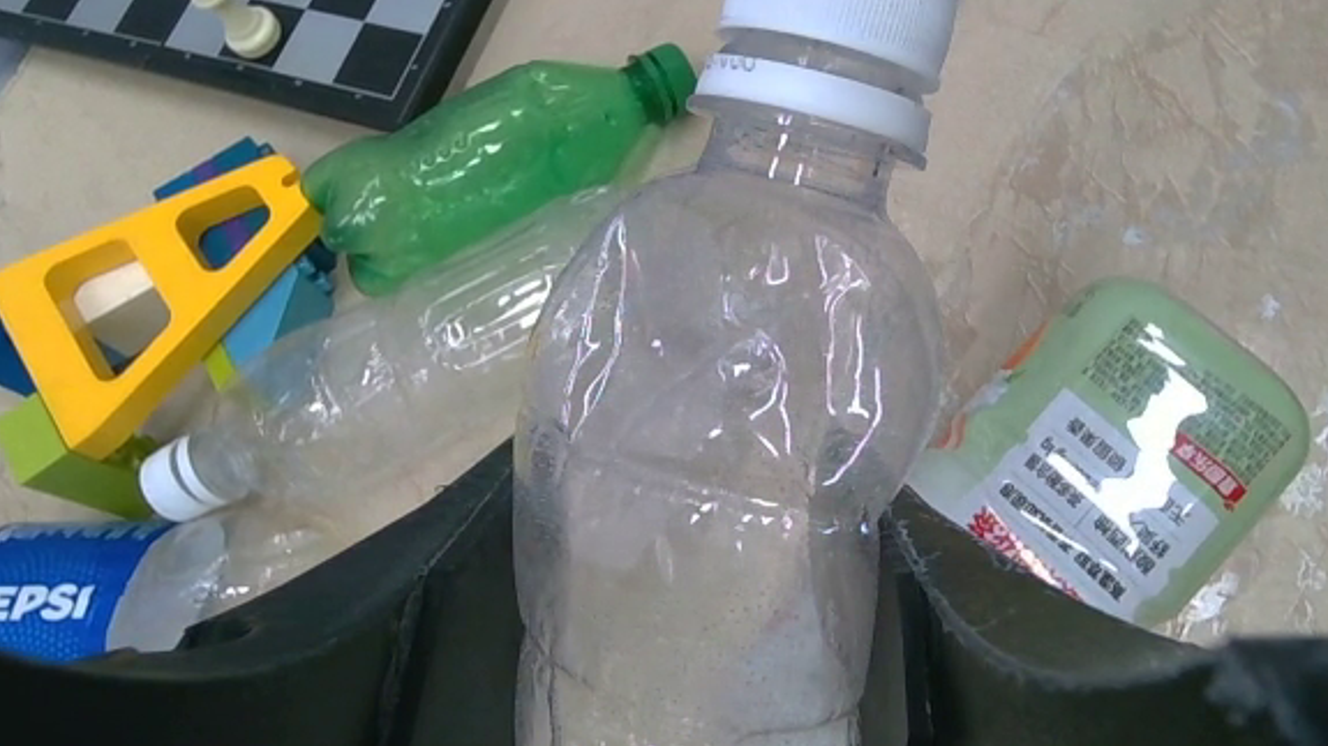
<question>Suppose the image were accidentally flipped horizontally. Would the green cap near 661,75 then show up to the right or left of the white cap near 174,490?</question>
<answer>Left.</answer>
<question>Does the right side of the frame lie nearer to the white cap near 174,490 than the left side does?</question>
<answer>No.</answer>
